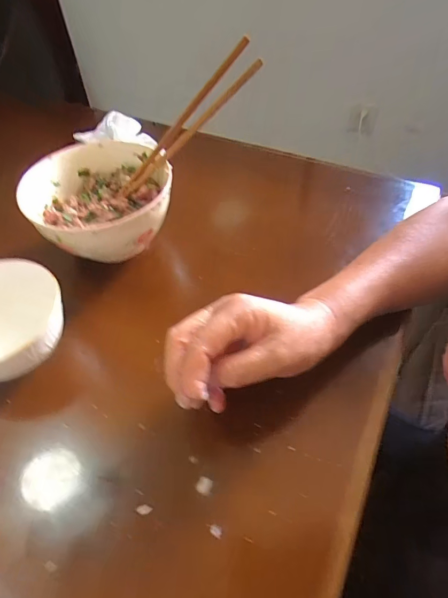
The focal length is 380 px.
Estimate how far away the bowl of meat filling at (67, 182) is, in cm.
41.1
